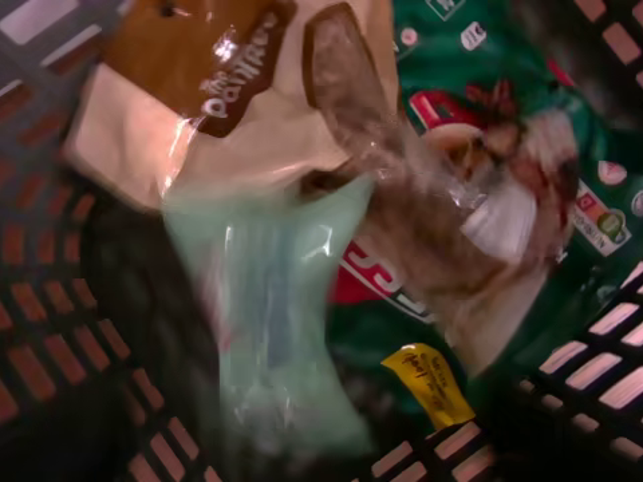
What distance separates the green packet at <517, 147> from the camera? Approximately 19.9 centimetres.
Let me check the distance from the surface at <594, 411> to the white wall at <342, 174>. No white wall in view.
Tell me the distance from the viewpoint to the surface at <397, 240>. Approximately 19.6 centimetres.
Find the depth of the surface at <485, 93>. Approximately 21.9 centimetres.
